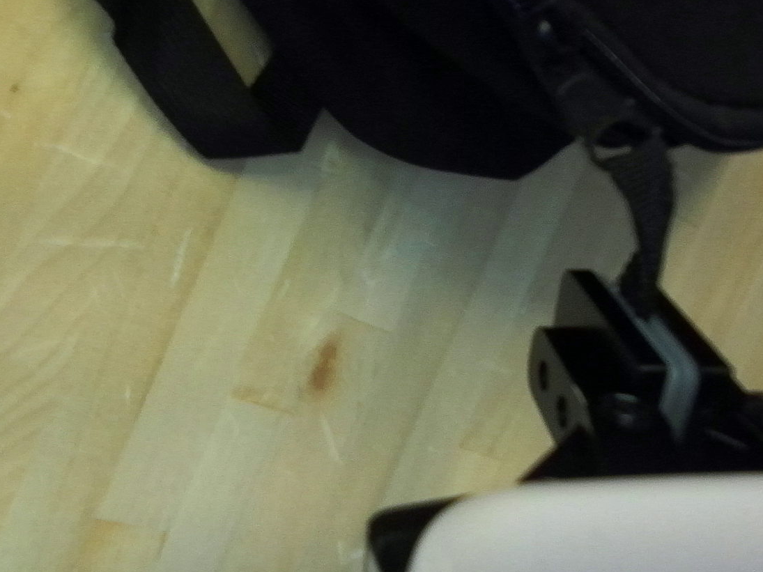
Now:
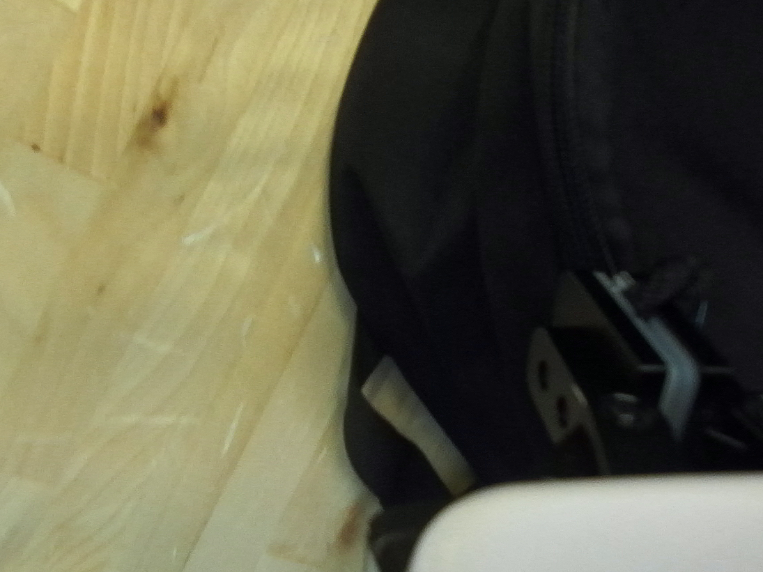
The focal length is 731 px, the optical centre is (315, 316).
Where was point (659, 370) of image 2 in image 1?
on the gripper
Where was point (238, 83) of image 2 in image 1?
out of view
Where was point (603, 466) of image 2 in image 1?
on the gripper
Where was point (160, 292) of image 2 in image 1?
[83, 94]
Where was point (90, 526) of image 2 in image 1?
[29, 362]
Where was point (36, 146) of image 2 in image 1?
out of view
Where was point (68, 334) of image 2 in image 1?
out of view
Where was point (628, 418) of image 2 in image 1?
on the gripper
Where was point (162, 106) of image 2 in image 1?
out of view
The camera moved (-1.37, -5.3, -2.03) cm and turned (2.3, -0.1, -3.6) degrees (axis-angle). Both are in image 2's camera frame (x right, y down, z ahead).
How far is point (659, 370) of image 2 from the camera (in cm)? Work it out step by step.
In image 1: it moves with the camera, so can't triangulate
Depth by eye: about 12.8 cm
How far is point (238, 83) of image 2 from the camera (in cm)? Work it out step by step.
In image 1: out of view, so can't triangulate
Depth by eye: about 23.4 cm
